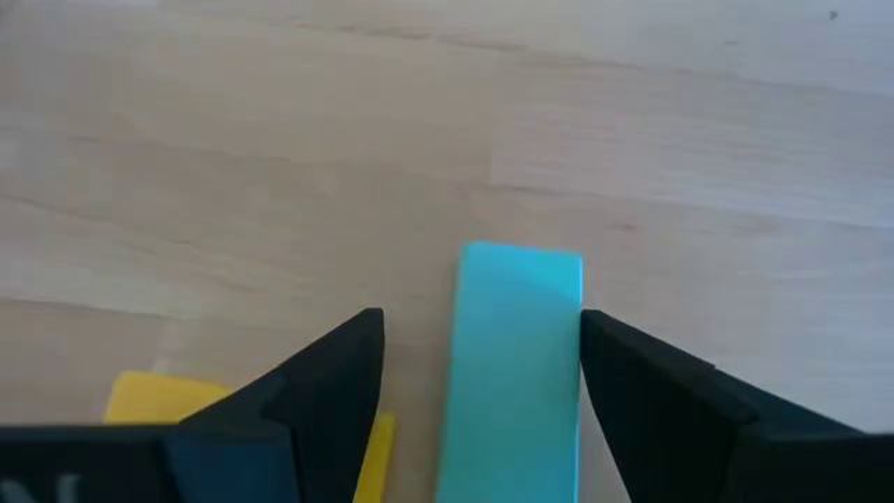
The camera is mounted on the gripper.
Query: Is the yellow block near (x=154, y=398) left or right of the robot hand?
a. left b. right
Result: a.
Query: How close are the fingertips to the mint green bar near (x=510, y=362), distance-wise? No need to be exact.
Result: 1 cm
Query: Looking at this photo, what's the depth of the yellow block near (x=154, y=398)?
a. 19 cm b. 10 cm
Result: b.
